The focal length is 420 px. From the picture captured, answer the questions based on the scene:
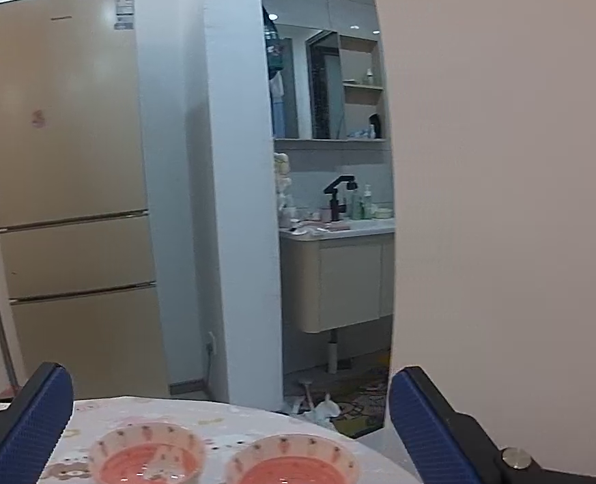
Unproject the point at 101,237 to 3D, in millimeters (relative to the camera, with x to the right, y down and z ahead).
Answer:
(-637, -18, 1262)

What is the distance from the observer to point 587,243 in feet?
1.094

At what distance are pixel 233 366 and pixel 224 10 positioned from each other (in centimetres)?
140.2

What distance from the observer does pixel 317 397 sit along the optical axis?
192.3cm

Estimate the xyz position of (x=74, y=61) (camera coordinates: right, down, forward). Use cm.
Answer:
(-71.3, -60.9, 115.2)

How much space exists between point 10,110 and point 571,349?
150.1cm

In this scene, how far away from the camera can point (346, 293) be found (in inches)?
70.07

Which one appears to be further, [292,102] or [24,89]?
[292,102]

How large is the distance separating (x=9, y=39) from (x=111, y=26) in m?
0.361

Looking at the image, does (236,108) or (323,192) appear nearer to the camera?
(236,108)

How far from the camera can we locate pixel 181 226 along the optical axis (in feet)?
6.235

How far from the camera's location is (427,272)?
21.88 inches

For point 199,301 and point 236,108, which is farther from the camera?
point 199,301

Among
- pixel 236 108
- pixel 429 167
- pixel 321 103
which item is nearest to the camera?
pixel 429 167

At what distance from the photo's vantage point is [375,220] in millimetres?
2219

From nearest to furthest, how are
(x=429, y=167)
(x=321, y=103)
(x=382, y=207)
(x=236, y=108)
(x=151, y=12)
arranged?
(x=429, y=167) < (x=236, y=108) < (x=151, y=12) < (x=321, y=103) < (x=382, y=207)

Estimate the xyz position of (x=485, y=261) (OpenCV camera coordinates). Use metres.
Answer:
(0.222, 0.021, 0.459)

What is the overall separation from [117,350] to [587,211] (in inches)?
54.86

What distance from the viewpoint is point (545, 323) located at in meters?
0.383

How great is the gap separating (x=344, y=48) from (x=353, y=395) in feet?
5.873

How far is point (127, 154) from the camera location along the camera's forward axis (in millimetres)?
1270

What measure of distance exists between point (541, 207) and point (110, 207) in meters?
1.236

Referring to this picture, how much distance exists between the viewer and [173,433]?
0.410 meters
